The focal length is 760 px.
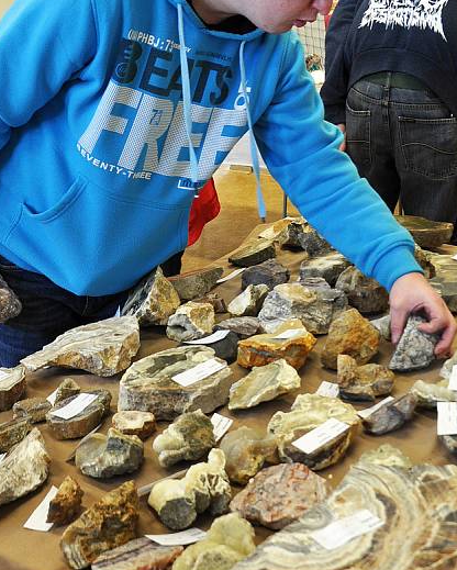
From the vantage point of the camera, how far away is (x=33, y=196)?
146 cm

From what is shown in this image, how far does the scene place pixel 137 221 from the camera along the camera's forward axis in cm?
150

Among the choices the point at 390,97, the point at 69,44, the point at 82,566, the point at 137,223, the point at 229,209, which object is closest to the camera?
the point at 82,566

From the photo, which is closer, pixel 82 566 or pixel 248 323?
pixel 82 566

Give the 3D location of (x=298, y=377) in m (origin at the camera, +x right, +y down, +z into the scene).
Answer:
(0.13, 0.17, 1.44)

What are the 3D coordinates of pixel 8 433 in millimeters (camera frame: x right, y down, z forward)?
(-370, 248, 1330)

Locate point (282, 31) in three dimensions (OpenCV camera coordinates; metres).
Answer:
(0.10, -0.45, 1.32)

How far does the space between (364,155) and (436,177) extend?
11.3 inches

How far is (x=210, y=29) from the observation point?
54.0 inches

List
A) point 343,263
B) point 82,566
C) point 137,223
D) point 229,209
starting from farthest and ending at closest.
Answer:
point 229,209 > point 343,263 > point 137,223 > point 82,566

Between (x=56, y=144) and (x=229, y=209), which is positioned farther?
(x=229, y=209)

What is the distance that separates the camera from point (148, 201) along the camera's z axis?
1484 millimetres

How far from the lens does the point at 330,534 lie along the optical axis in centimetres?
98

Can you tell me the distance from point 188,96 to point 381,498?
79 centimetres

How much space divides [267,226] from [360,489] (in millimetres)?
1356

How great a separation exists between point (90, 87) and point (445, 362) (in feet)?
2.76

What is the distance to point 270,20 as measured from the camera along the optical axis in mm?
1272

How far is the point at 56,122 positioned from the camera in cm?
140

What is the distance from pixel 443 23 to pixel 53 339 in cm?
163

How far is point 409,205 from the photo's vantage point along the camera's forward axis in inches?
109

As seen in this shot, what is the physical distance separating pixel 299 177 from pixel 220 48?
361 millimetres

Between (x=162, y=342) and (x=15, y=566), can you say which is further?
(x=162, y=342)

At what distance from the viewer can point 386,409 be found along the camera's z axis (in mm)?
1316
